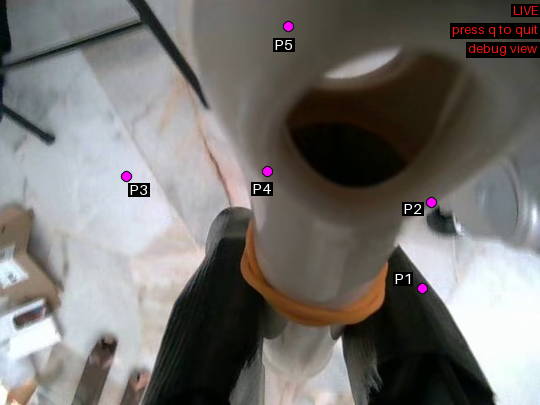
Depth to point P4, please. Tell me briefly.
Approximately 0.066 m.
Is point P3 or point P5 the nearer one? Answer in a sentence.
Point P5 is nearer the lens.
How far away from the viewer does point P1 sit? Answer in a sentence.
That's 0.070 m.
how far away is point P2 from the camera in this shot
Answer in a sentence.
The camera is 0.072 m from point P2.
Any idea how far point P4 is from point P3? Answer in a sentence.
I'd say 0.833 m.
